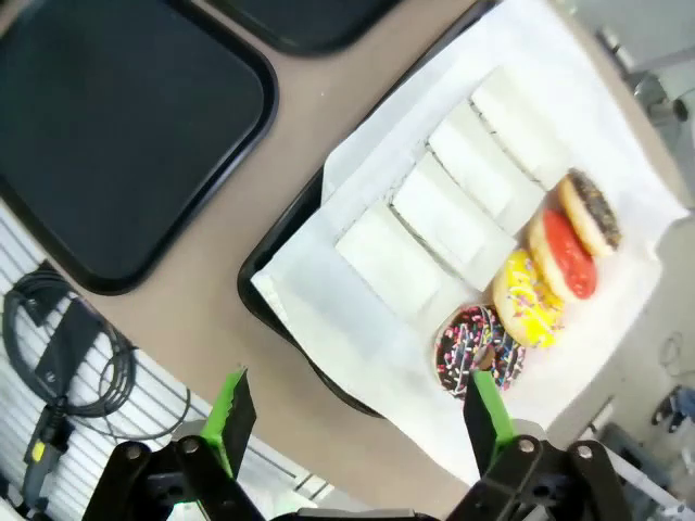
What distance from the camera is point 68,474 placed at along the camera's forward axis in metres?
0.47

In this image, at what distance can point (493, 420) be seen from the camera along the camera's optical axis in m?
0.11

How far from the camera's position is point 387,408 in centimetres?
34.8

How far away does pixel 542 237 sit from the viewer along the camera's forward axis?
309 mm

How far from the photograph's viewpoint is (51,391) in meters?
0.45

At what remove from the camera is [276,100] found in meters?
0.32

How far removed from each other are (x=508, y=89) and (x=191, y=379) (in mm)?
399

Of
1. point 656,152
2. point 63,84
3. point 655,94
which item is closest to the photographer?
point 63,84

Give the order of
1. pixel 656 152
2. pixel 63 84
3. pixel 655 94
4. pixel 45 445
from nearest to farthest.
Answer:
pixel 63 84 < pixel 656 152 < pixel 45 445 < pixel 655 94

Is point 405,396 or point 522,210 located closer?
point 522,210

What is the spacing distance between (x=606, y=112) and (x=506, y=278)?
0.24 m

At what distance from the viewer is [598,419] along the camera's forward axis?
0.41 m

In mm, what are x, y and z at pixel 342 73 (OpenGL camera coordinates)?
(-5, 177, -327)

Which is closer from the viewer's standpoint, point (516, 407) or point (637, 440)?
point (516, 407)

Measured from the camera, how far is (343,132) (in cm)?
33.5

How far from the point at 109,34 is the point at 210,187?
0.662ft

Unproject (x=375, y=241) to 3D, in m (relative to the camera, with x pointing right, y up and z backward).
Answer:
(0.020, 0.020, -0.290)

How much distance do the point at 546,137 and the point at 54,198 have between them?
470mm

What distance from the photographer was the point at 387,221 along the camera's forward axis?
290 mm

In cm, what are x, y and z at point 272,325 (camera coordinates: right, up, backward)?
(-6.4, -4.7, -32.2)

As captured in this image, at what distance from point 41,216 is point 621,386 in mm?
699

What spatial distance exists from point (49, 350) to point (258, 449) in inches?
13.44

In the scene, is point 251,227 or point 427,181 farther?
point 251,227
